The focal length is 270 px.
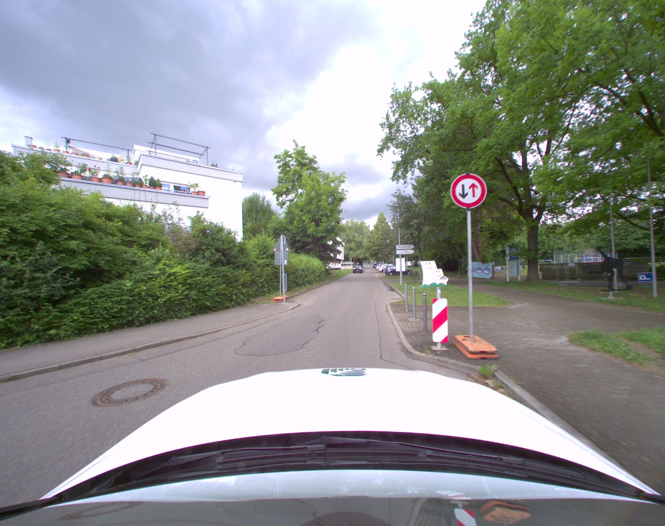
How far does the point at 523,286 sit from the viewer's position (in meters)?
18.2

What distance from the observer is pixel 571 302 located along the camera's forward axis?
1143cm

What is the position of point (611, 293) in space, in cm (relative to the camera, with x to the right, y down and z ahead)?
(1438, 153, 1380)

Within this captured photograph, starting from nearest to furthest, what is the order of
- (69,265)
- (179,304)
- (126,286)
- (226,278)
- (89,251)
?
1. (69,265)
2. (89,251)
3. (126,286)
4. (179,304)
5. (226,278)

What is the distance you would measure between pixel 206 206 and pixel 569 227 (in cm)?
3335

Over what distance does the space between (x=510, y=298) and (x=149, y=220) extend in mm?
15919

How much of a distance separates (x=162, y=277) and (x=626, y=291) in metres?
21.3

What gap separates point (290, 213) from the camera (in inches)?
1169

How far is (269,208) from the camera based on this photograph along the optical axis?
3469 cm

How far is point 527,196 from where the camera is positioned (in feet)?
66.5

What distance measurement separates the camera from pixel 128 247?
8369 mm

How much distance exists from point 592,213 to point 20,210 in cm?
2403

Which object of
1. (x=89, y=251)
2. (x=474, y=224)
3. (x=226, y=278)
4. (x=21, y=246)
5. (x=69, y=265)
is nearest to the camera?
(x=21, y=246)

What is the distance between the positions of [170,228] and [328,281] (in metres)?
18.6

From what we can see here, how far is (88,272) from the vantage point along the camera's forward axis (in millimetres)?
7040

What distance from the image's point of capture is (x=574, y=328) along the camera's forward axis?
5952 mm

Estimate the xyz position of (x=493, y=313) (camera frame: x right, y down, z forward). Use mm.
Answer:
(5223, 1608, 8792)

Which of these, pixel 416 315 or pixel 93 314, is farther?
pixel 416 315

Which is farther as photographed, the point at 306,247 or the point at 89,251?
the point at 306,247

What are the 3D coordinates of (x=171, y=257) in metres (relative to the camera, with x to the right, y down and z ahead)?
(-5.11, -0.18, 8.87)

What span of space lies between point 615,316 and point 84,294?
1474 cm

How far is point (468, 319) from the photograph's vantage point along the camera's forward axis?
7634 millimetres

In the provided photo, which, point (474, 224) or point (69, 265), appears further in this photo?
point (474, 224)
